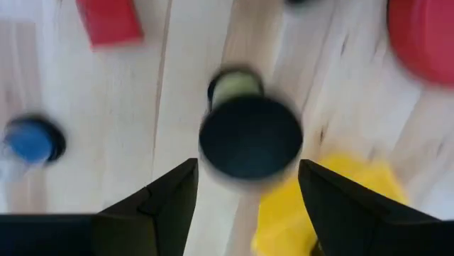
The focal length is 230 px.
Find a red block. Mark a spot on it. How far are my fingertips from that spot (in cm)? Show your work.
Where the fingertips would meet: pixel (250, 168), depth ≈ 10.9 cm
Red block: pixel (108, 15), depth ≈ 15.5 cm
Ahead = object depth − fingertip depth = 15.5 − 10.9 = 4.6 cm
Right of the fingertips ≈ -9.1 cm
Down from the fingertips ≈ -9.6 cm
Straight-line distance = √(ahead² + right² + down²) = √(4.6² + (-9.1)² + (-9.6)²) = 14.0 cm
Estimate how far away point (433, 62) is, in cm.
16.5
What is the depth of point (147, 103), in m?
0.193
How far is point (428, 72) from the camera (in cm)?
17.1
